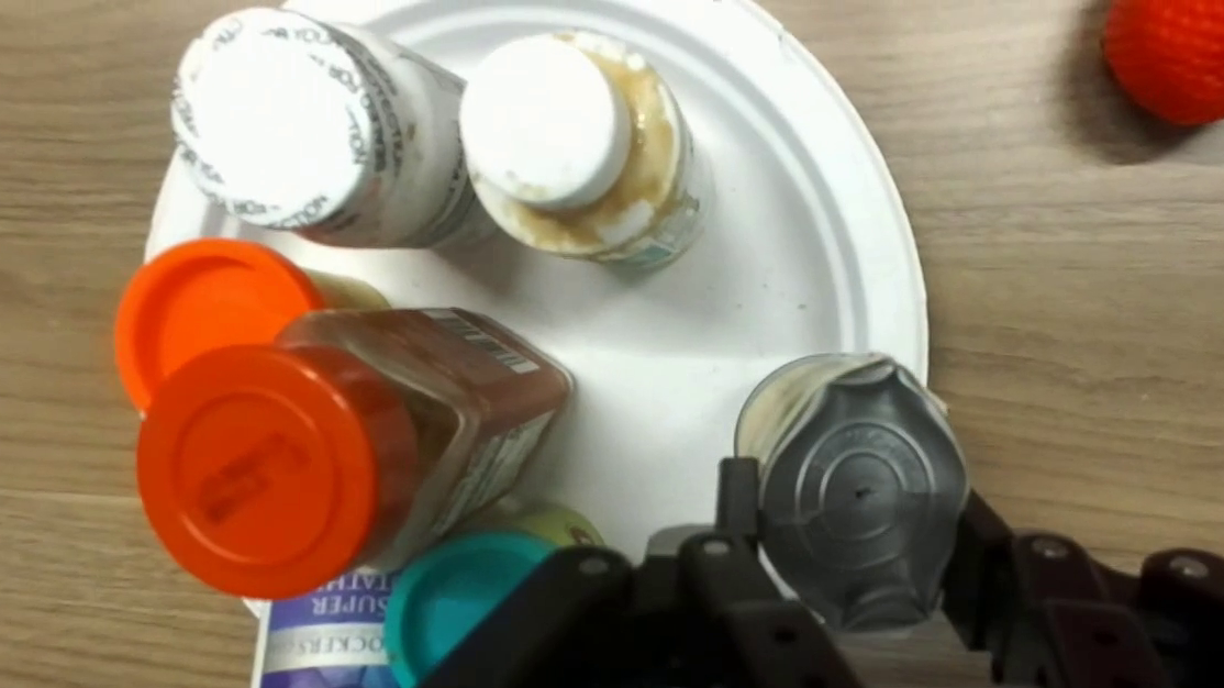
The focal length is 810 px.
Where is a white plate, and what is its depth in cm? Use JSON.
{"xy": [791, 287], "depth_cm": 22.2}
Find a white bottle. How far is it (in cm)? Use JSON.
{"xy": [591, 172], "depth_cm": 13.1}
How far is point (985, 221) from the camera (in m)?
0.215
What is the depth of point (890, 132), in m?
0.216
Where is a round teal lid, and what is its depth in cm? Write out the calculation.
Position in the image: (469, 573)
Edges: (387, 651), (509, 531)
Span in the image = √((509 - 387)² + (651 - 531)²) = 171 px
Real span ≈ 3.9 cm
Depth = focal length · real span / span in the image = 810 · 3.9 / 171 = 18.5 cm
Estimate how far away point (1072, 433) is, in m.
0.219
